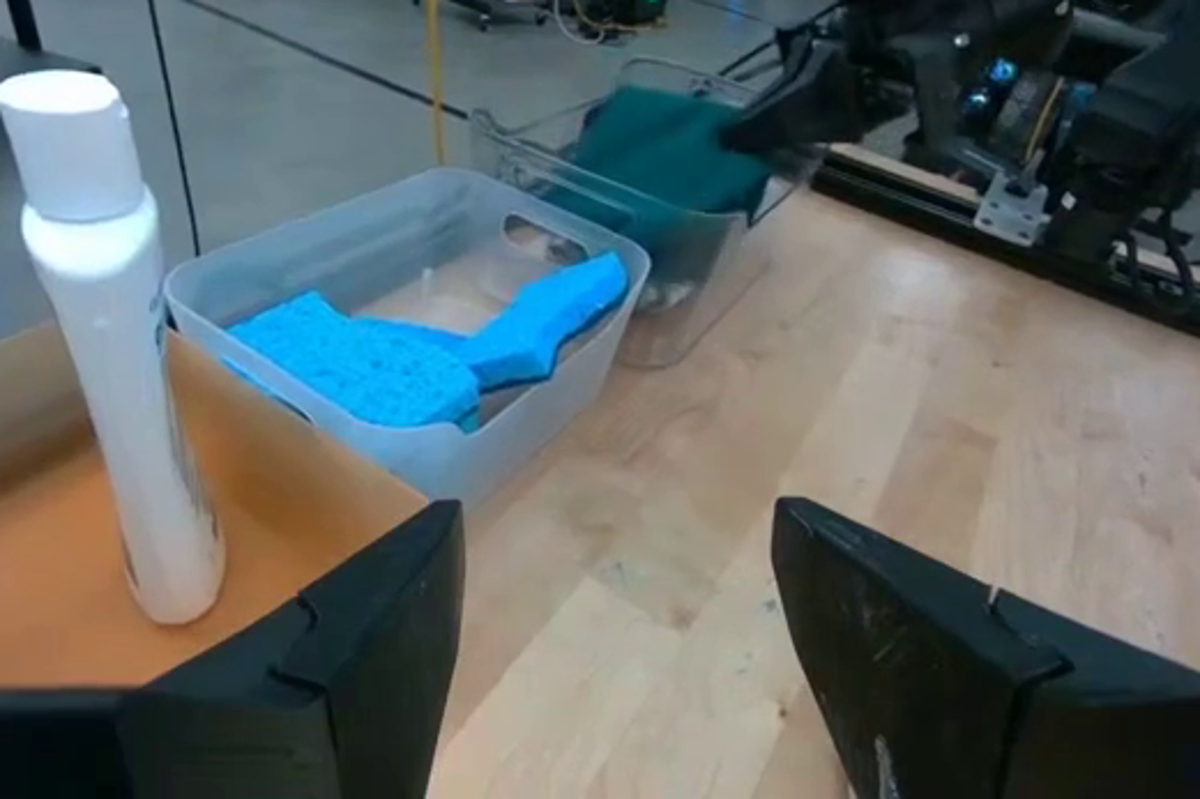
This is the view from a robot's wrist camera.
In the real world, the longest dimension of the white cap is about 0.035 meters.
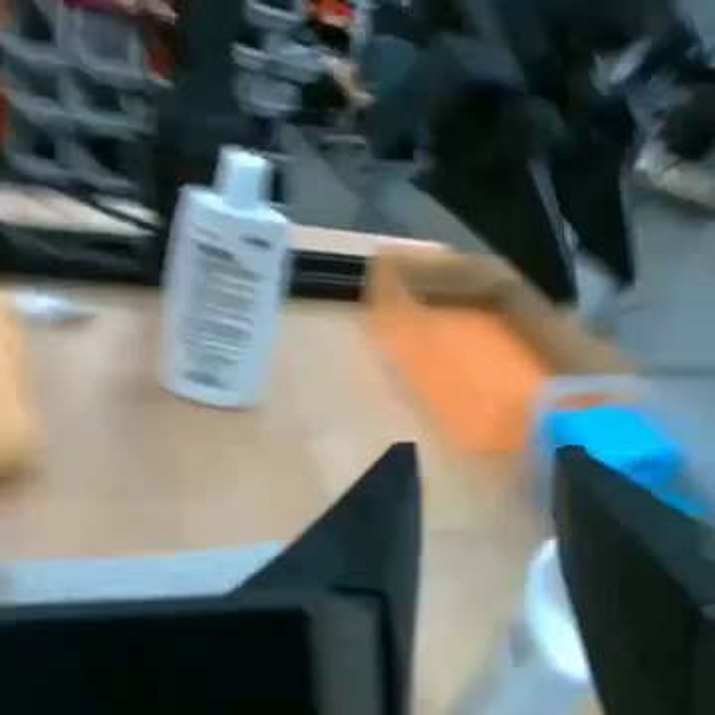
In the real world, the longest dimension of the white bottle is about 0.176 meters.
